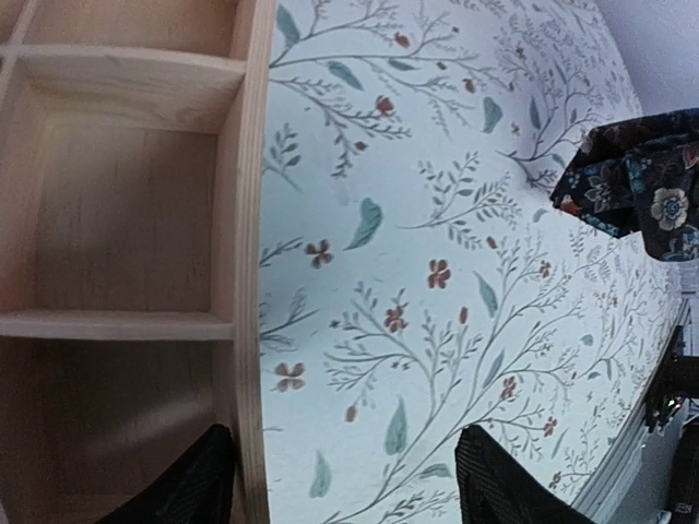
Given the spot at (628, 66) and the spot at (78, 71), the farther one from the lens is the spot at (628, 66).
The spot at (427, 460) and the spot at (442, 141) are 0.180 m apart.
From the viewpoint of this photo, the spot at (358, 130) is 0.177 m away.
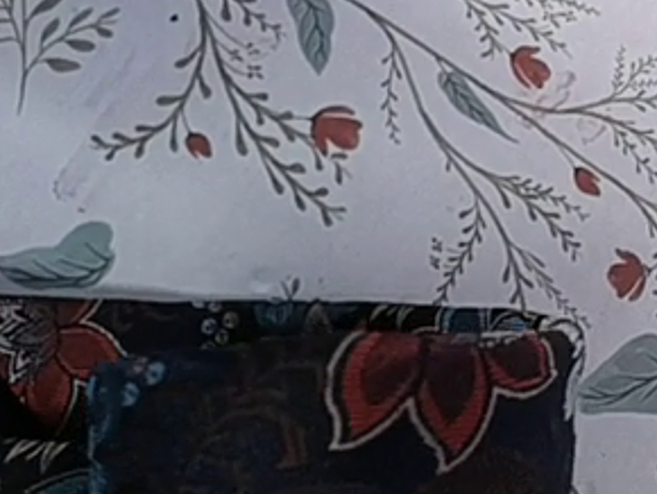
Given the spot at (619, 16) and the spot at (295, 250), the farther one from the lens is the spot at (619, 16).
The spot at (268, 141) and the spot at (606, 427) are 0.100 m apart.
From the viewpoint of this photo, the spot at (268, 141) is 0.167 m away.
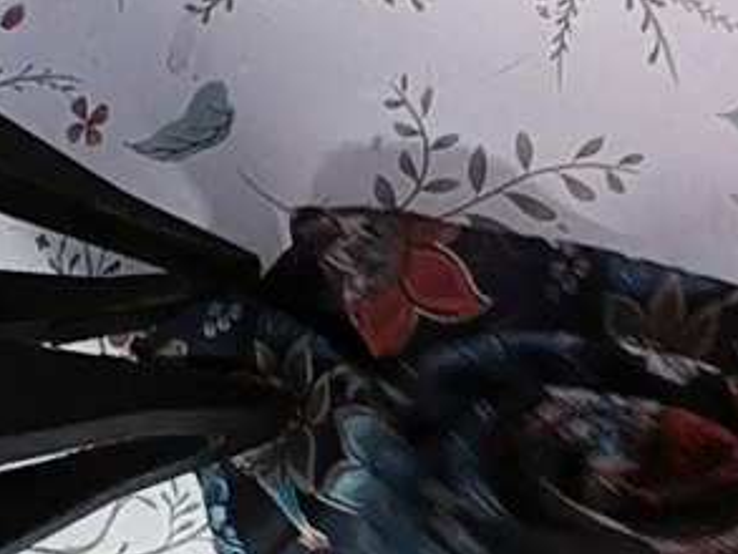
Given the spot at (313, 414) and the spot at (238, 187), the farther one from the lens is the spot at (238, 187).
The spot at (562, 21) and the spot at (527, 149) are 0.026 m apart.
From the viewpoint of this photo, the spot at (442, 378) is 0.138 m away.
